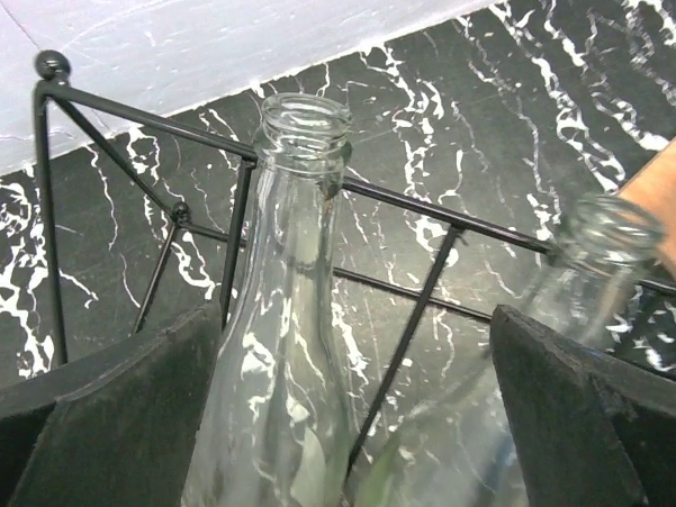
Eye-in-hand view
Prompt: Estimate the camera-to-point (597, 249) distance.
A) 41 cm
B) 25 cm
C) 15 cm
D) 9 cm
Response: C

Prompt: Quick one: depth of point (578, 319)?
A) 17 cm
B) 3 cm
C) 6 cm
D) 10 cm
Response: A

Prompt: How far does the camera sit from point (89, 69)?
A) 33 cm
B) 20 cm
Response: A

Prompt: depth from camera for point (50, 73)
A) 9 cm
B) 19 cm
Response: B

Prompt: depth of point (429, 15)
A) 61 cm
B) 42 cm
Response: B

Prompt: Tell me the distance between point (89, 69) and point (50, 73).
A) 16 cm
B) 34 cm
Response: A

